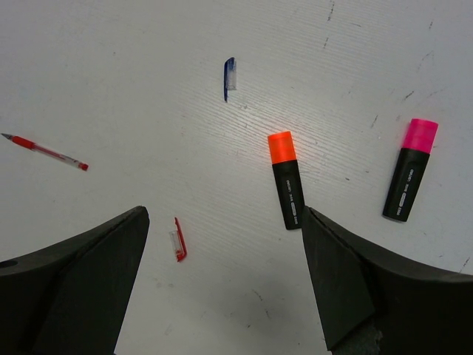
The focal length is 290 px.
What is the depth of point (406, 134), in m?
0.31
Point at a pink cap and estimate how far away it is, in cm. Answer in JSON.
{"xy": [423, 129], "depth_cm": 29.0}
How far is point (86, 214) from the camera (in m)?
0.37
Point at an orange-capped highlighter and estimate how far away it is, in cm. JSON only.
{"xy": [284, 166], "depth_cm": 31.1}
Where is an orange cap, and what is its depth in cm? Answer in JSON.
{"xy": [281, 147], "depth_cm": 31.2}
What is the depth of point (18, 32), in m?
0.40
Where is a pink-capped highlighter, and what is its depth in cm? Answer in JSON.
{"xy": [414, 153], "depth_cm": 29.0}
